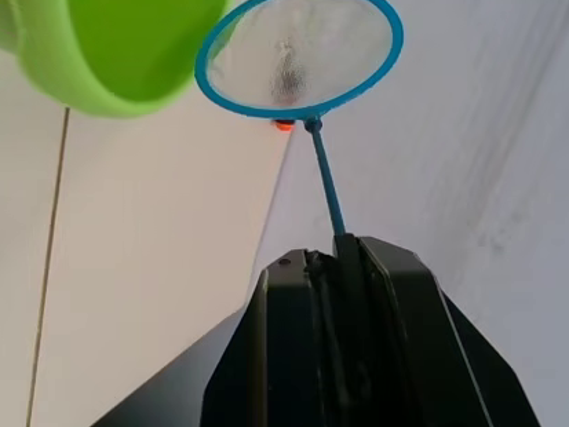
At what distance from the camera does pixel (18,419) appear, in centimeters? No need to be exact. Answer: I'd say 34 centimetres.
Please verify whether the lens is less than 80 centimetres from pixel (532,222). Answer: Yes.
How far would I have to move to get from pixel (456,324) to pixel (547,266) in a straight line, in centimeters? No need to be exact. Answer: About 55 centimetres.
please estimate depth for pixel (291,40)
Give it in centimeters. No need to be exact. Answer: Roughly 20 centimetres from the viewpoint.
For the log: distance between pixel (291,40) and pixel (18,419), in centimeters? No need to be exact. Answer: 29 centimetres
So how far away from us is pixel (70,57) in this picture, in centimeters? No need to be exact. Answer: Close to 17 centimetres.
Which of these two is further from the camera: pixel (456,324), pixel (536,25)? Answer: Pixel (536,25) is the more distant one.
